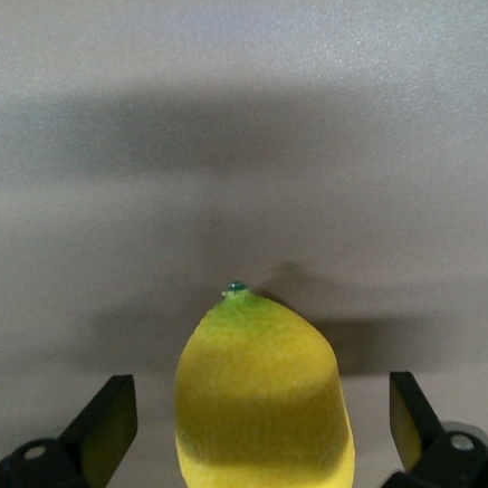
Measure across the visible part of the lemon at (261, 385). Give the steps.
True size ~ 5.4 cm
Opposite edges: (175, 385), (340, 385)
Size in the image = 340 - 175 = 165 px
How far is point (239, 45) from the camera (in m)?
0.15
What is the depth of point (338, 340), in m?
0.18
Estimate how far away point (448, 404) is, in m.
0.18
